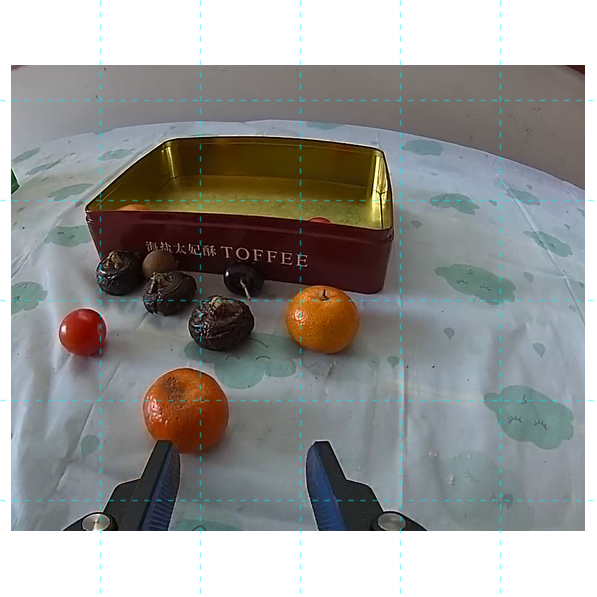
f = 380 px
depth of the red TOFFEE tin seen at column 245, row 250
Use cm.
26.0
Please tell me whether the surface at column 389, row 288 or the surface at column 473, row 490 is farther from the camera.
surface at column 389, row 288
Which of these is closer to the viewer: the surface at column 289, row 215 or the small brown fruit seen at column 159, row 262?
small brown fruit seen at column 159, row 262
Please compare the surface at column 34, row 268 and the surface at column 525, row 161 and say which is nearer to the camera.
surface at column 34, row 268
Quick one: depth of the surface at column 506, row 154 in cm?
64.0
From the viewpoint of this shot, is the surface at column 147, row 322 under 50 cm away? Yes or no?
yes
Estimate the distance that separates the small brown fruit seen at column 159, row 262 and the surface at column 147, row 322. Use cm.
4.6
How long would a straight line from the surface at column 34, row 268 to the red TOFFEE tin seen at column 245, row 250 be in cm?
20.8
